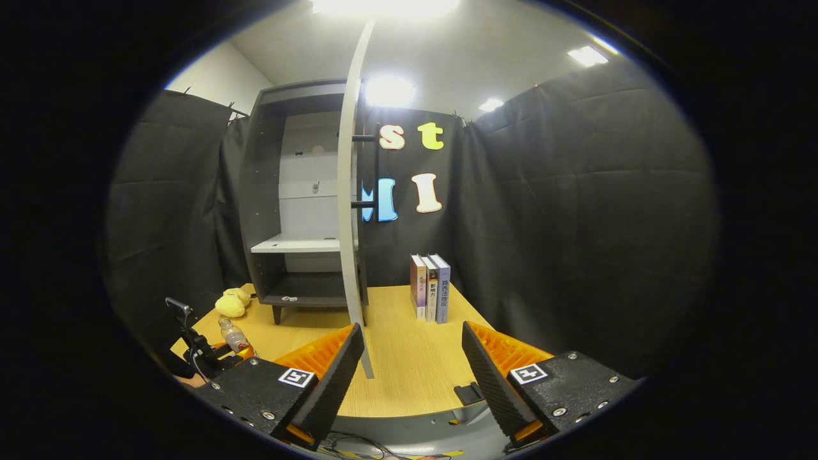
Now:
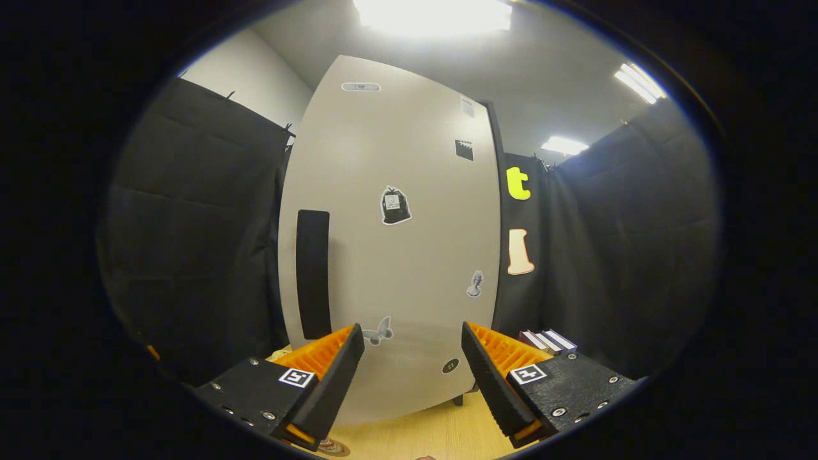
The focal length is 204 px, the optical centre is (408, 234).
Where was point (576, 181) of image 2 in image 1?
[486, 134]
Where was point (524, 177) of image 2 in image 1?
[439, 131]
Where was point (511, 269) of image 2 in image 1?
[420, 208]
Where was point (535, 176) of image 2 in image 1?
[451, 130]
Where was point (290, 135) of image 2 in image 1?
[233, 111]
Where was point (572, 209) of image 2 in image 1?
[481, 156]
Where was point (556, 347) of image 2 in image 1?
[433, 267]
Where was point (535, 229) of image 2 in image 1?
[446, 174]
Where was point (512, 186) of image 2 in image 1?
[426, 138]
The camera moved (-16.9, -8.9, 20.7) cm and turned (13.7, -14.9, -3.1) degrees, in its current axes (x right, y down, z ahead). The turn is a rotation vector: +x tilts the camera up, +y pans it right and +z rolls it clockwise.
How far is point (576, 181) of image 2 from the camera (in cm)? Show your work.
Same point in image 1: (486, 134)
Lens distortion: too large to triangulate
Depth by eye ≈ 86.2 cm
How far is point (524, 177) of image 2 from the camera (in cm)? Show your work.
Same point in image 1: (439, 131)
Lens distortion: too large to triangulate
Depth by eye ≈ 121.4 cm
